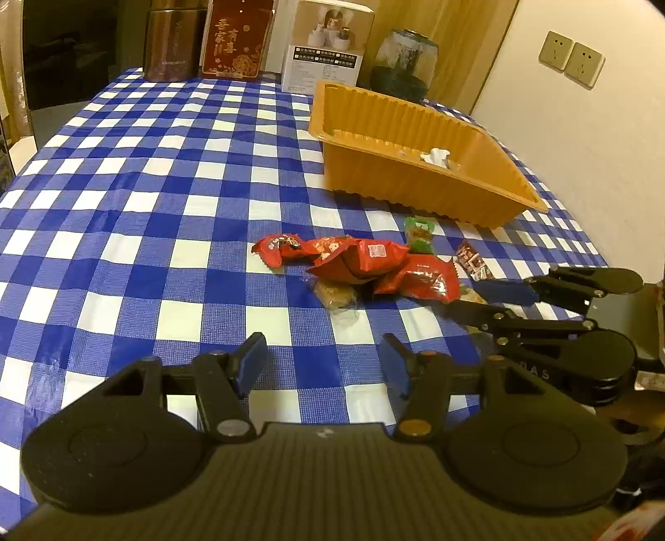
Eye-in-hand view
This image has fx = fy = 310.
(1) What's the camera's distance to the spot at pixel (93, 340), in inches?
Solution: Its depth is about 5.6 inches.
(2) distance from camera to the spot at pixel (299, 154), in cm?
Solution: 33.7 centimeters.
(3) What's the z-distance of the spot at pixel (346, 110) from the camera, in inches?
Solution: It's 15.4 inches away.
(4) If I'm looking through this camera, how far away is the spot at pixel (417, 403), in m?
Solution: Roughly 0.069 meters.
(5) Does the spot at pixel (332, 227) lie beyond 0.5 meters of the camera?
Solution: No
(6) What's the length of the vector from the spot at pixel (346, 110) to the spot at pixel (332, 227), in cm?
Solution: The distance is about 21.9 centimeters.
